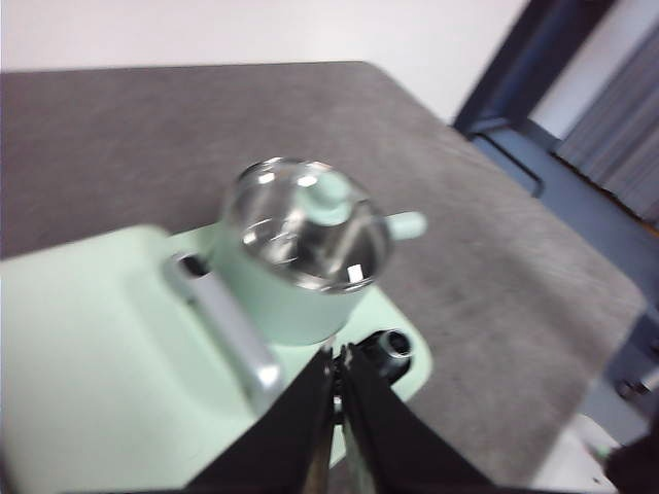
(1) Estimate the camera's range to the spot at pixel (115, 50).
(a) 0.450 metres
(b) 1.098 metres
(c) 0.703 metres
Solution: (c)
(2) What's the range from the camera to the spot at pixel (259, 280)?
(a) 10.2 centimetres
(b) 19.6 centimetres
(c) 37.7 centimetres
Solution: (c)
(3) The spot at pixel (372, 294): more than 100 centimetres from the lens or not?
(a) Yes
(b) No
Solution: (b)
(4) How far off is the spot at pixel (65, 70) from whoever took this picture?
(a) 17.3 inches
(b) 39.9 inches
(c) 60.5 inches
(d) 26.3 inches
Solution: (d)
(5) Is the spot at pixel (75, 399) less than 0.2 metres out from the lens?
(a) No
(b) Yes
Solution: (a)
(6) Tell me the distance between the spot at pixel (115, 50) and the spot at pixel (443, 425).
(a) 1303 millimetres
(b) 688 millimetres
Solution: (b)
